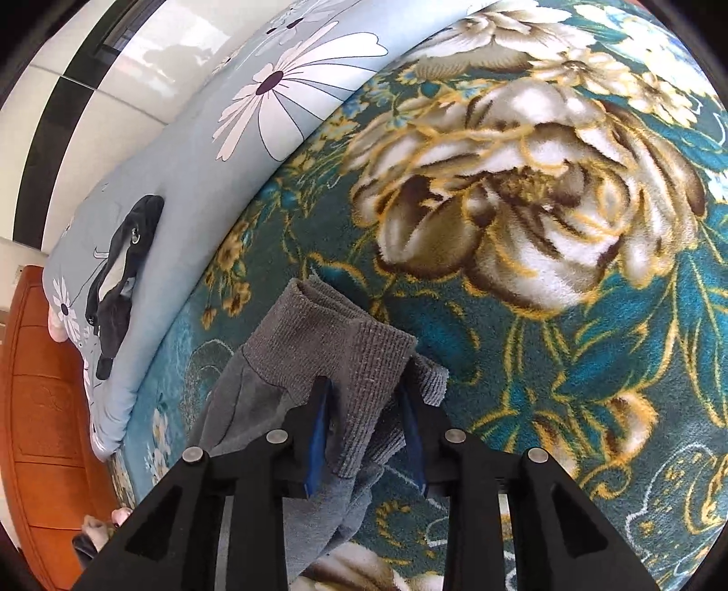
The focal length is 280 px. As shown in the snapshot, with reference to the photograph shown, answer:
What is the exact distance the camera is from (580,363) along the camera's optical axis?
0.09 metres

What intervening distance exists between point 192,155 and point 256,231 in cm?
20.4

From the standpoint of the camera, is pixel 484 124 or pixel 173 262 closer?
pixel 484 124

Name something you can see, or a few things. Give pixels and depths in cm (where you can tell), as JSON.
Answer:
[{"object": "orange wooden cabinet", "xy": [41, 409]}, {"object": "blanket", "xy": [568, 363], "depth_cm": 9.7}, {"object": "pale blue daisy-print quilt", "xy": [190, 190], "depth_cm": 25.3}, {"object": "ribbed grey hem", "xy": [332, 350], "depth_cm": 12.2}]

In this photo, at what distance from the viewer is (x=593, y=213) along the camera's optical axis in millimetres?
97

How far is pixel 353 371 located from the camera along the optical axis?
4.35 inches

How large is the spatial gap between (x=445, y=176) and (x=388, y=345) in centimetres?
10.5

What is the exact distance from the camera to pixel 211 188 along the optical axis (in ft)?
0.74

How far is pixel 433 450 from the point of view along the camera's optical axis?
7.3cm

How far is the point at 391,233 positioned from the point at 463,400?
10.0cm

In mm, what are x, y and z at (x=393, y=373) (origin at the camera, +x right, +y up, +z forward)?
(12, -24, 110)

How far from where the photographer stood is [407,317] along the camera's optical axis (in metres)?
0.14

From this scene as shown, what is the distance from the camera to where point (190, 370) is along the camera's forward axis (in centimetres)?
26.1

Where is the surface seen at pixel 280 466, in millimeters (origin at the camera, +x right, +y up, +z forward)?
(-23, -44, 68)

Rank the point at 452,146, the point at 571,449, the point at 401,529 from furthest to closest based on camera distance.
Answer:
the point at 452,146 → the point at 401,529 → the point at 571,449

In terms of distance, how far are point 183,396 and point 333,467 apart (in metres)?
0.25

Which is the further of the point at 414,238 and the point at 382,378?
the point at 414,238

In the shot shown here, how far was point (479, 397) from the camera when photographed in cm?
11.7
